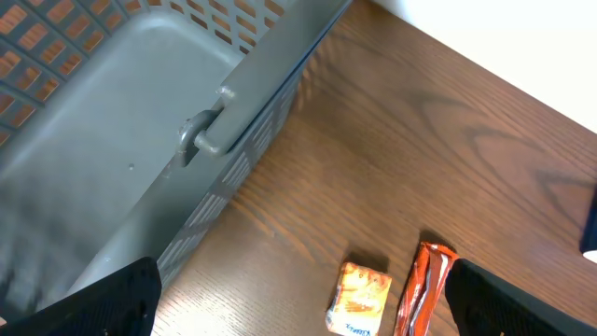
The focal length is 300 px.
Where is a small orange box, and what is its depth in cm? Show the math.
Position in the image: (359, 298)
Opposite edges: (334, 295), (384, 309)
Size in the image = √((384 - 334)² + (309 - 295)²) = 52 px
Physical size ≈ 5.5 cm
Depth = focal length · physical size / size in the image = 300 · 5.5 / 52 = 31.7 cm
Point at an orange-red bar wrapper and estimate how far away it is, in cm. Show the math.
Position in the image: (422, 289)
Opposite edges: (406, 286), (439, 297)
Size in the image = √((439 - 406)² + (297 - 286)²) = 35 px
Physical size ≈ 3.9 cm
Depth = focal length · physical size / size in the image = 300 · 3.9 / 35 = 33.4 cm
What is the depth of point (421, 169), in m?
0.39
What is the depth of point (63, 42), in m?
0.33
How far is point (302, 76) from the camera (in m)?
0.40
